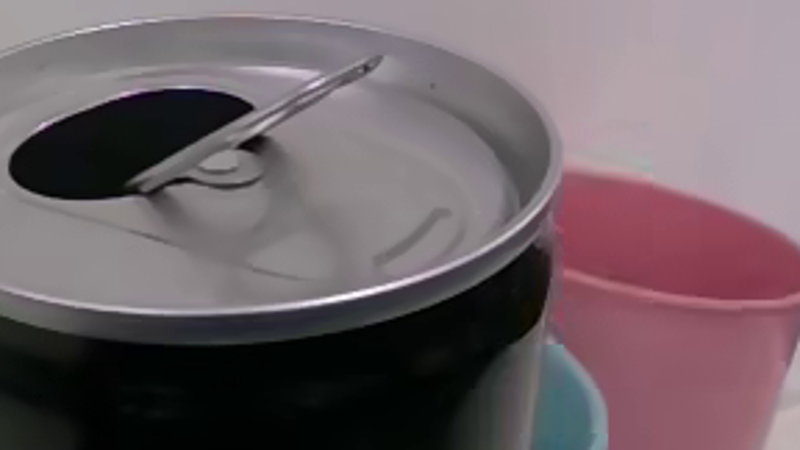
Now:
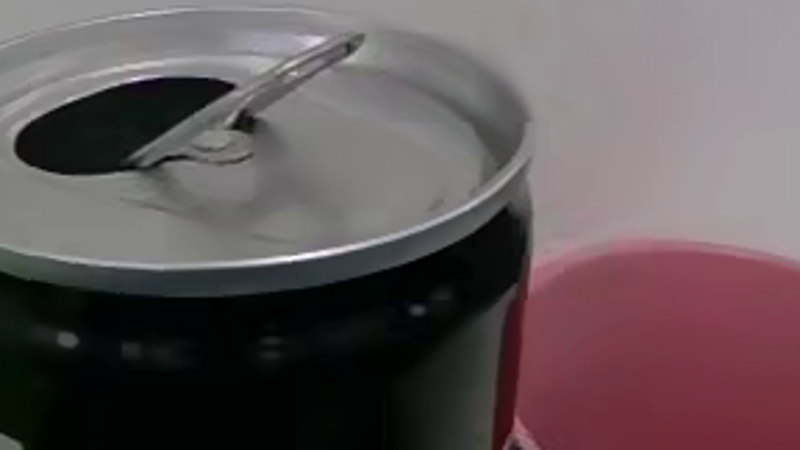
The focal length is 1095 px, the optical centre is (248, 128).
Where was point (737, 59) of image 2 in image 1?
[598, 49]
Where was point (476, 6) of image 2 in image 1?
out of view
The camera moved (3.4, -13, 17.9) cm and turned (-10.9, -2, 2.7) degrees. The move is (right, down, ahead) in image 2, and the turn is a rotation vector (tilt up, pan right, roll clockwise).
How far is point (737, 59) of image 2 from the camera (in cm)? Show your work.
Match in image 1: (598, 49)
Lens distortion: small
Without the rotation = (598, 49) rotated by (10.9, 2, -2.7) degrees = (644, -187)
Disparity in y = -187 - 59 = -246 px
Pixels from centre = -187 - 128 = -315 px
Depth = (focal length * move down - pixels from centre * move ahead) / disparity = (1095 * (-13) - (-315) * 17.9) / (-246) = (-14235 - (-5638.5)) / (-246) = -8596.5 / (-246) = 34.9 cm
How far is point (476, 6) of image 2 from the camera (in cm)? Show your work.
Match in image 1: out of view, so can't triangulate
Depth: about 27.6 cm
